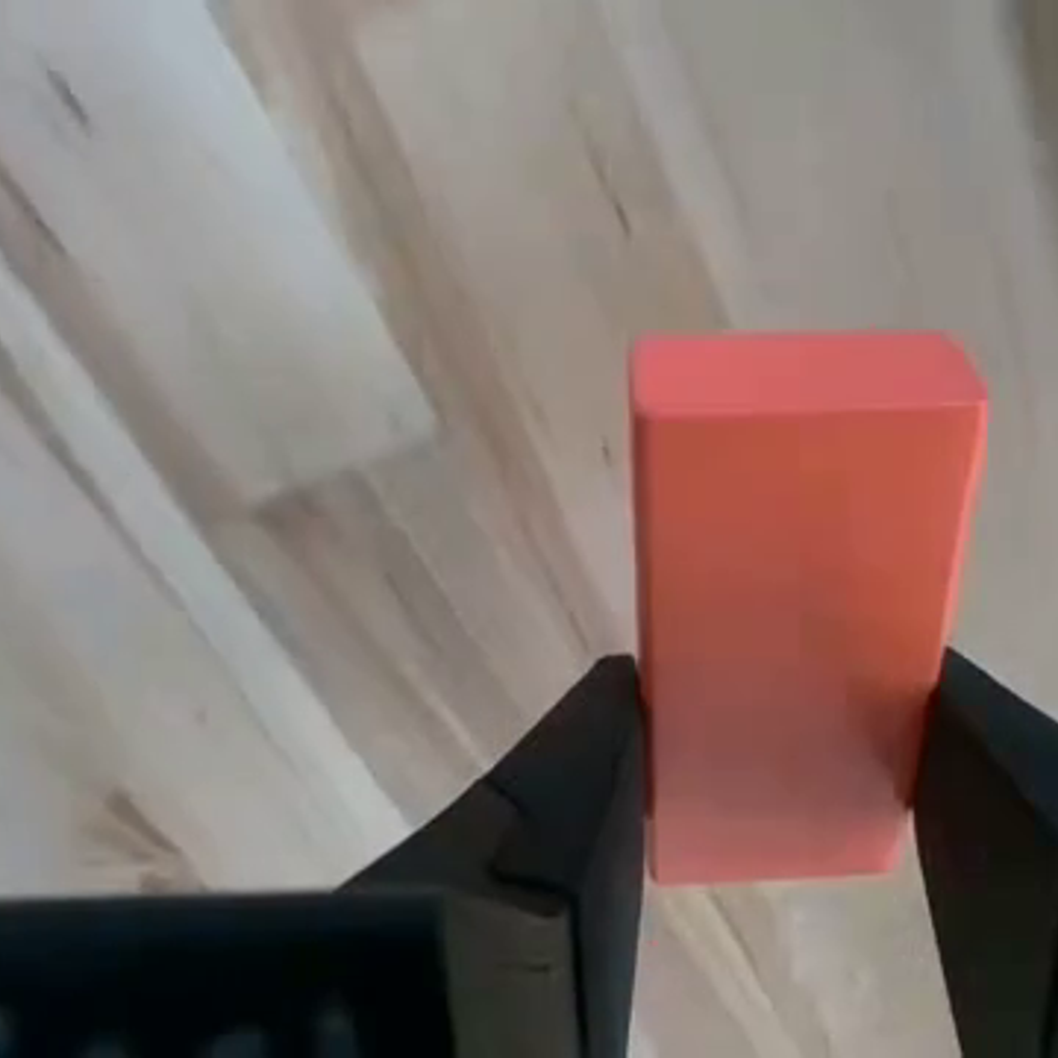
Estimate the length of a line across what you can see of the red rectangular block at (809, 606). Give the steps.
Real size: about 2.7 cm
Opposite edges: (642, 609), (950, 604)
Size in the image = sqrt((950 - 642)^2 + (609 - 604)^2) = 308 px
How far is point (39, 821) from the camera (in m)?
0.18
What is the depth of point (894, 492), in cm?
7.7
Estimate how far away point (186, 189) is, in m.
0.13
